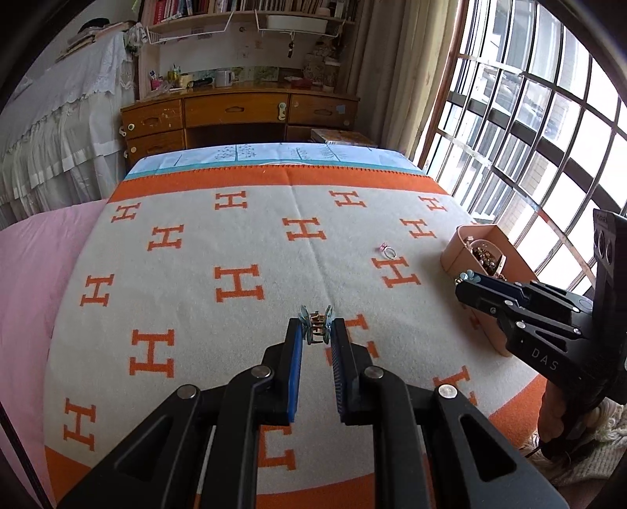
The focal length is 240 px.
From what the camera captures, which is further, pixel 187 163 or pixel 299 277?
pixel 187 163

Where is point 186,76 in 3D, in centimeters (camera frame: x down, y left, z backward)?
(-112.9, 74.6, -95.0)

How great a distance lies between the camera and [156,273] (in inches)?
8.60

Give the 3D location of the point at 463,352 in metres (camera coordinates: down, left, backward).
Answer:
(0.090, -0.155, -0.200)

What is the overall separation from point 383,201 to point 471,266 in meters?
0.18

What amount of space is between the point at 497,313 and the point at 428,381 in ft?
0.29

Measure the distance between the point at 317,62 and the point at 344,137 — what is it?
694 mm

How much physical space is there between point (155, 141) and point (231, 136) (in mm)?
398

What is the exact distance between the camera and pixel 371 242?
29.5 cm

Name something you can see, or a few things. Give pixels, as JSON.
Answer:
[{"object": "small blue-petalled gold ring", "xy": [315, 328]}]

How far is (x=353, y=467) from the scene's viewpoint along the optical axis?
5.00 inches

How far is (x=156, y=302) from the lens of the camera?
0.20m

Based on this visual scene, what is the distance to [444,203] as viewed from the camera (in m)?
0.41

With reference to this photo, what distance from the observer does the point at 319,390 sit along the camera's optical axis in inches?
6.62

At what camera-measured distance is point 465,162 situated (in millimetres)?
734

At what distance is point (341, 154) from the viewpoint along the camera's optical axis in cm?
49.6

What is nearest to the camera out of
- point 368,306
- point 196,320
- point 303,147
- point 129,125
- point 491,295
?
point 491,295

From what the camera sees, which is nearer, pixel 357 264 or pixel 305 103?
pixel 357 264
